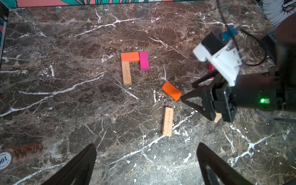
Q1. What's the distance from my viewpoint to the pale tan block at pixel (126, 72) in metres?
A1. approximately 0.326 metres

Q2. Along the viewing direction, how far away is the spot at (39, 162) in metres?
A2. approximately 0.246 metres

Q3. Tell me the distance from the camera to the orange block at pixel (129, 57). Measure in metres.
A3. approximately 0.343 metres

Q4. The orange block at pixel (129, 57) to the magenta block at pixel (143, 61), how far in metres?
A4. approximately 0.047 metres

